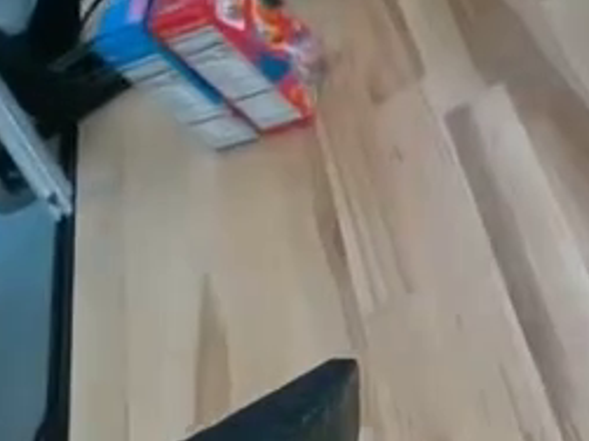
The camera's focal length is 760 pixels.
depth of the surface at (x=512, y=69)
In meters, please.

0.474

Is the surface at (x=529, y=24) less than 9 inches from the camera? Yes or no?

no

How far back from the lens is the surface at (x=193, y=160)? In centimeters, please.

62.2

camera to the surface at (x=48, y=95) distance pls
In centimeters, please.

73.2

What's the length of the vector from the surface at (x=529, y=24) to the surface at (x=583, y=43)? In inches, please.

1.8

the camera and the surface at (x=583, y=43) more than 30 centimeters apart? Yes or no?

yes

